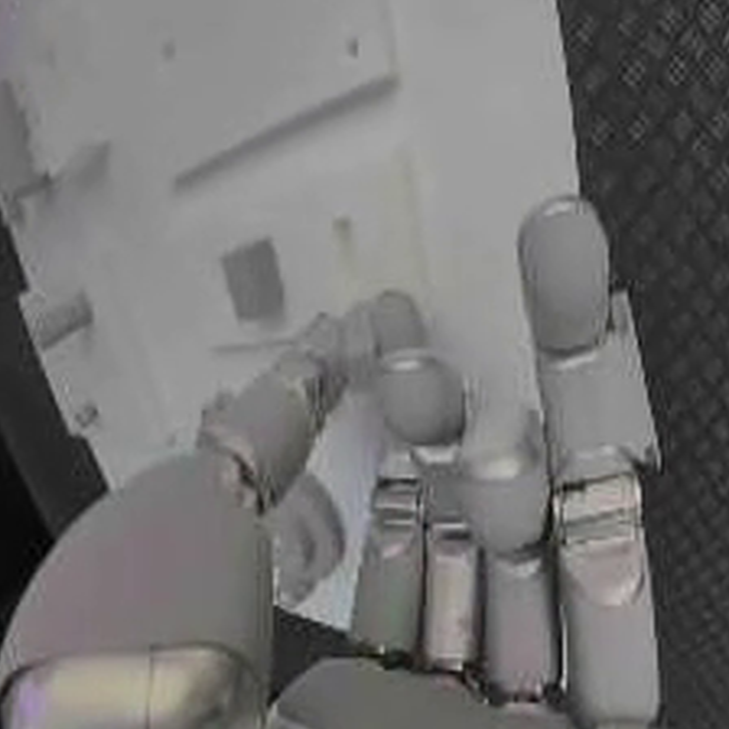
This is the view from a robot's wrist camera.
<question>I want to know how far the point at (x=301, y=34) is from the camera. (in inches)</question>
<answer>5.1</answer>
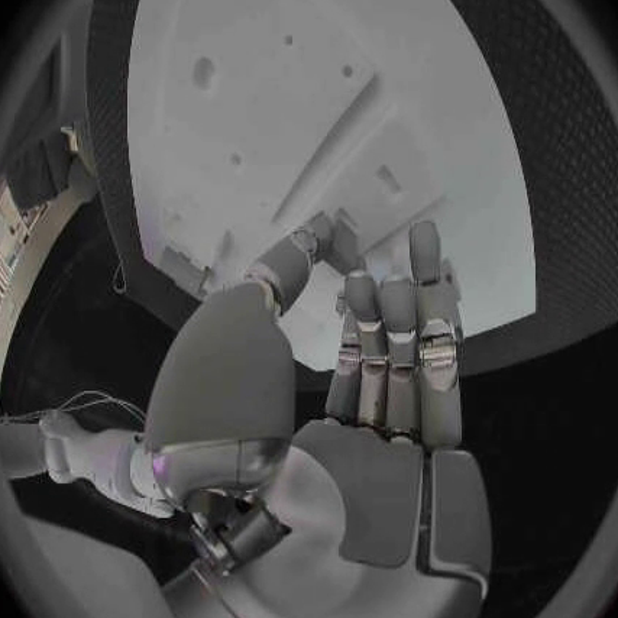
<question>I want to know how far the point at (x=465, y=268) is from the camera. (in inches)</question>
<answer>5.2</answer>
